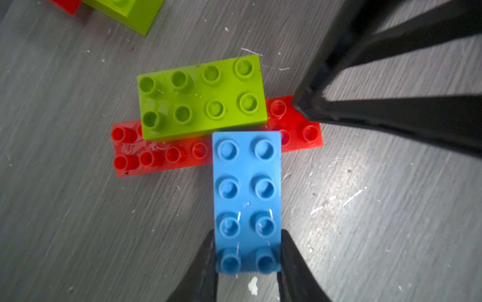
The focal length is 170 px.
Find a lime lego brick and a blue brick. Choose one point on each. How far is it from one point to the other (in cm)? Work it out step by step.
Lime lego brick: at (194, 101), depth ≈ 8.2 cm
Blue brick: at (246, 153), depth ≈ 7.8 cm
Offset in the image plane ≈ 3.4 cm
Depth offset = 8.2 − 7.8 = 0.4 cm
Straight-line distance = √(offset in the image plane² + depth offset²) = √(3.4² + 0.4²) = 3.4 cm
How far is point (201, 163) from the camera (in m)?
0.099
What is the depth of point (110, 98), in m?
0.126
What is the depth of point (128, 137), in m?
0.098
